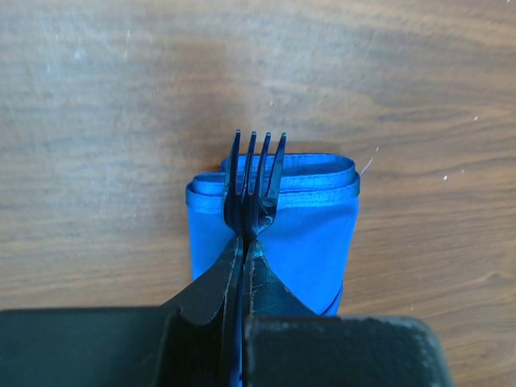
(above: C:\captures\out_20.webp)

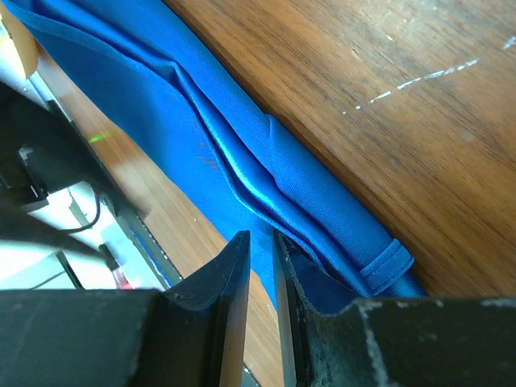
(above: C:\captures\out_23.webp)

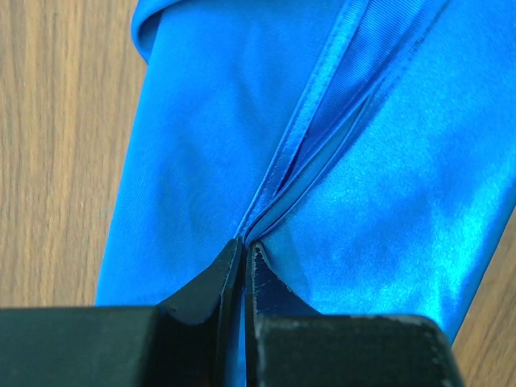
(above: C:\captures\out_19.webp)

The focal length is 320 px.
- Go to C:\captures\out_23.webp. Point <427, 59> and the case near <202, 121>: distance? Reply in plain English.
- approx 9.4 centimeters
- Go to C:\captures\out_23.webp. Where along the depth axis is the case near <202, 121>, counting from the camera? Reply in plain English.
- Looks like 14.0 centimeters.
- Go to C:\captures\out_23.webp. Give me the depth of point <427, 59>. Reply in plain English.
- 7.2 centimeters from the camera.
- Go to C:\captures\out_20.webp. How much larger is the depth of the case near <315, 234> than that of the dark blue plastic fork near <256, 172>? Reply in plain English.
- I'd say 2.3 centimeters.
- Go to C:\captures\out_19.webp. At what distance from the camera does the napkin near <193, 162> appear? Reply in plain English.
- Estimated at 14.0 centimeters.
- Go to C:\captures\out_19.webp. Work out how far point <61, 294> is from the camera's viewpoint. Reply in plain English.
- I'd estimate 18.1 centimeters.
